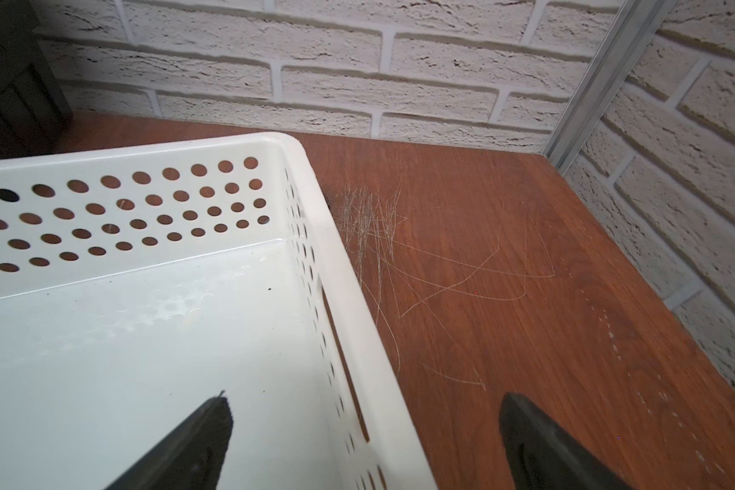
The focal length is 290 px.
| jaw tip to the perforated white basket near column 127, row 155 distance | 20.1 centimetres |
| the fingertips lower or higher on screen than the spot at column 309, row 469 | higher |
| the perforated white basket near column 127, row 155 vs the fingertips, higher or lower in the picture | higher |
